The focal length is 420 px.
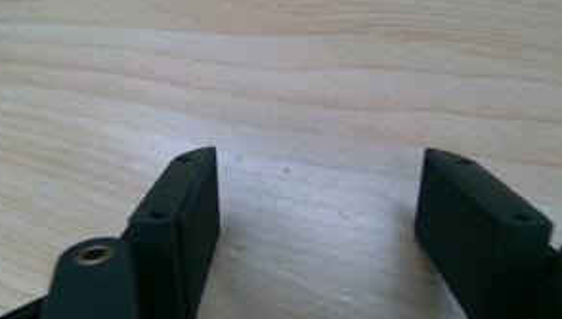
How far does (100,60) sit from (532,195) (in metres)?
0.140

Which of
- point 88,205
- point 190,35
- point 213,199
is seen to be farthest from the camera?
point 190,35

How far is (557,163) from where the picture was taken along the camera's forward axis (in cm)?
11.7

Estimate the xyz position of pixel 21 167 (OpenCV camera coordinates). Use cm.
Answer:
(-7.6, 0.2, 12.1)

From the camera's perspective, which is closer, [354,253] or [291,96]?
[354,253]

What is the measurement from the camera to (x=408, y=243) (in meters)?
0.107

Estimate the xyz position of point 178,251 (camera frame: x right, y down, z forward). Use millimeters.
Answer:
(-17, 15, 69)

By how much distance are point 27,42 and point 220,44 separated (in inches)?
2.69

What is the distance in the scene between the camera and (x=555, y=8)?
5.84 inches

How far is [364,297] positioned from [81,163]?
0.087m

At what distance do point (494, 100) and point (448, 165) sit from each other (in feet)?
0.190

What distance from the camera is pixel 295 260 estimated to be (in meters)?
0.105

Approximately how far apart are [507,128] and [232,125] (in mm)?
82

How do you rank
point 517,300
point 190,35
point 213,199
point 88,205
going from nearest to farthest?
point 517,300
point 213,199
point 88,205
point 190,35

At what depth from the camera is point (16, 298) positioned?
0.336 ft

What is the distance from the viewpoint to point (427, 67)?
13.6cm

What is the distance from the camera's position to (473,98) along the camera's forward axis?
0.129 meters

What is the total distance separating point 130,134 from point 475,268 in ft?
0.325

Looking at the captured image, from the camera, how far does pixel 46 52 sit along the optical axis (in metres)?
0.143

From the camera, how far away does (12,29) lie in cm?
15.0

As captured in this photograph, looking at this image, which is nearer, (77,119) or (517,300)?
(517,300)

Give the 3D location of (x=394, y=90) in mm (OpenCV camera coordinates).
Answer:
(36, -22, 131)
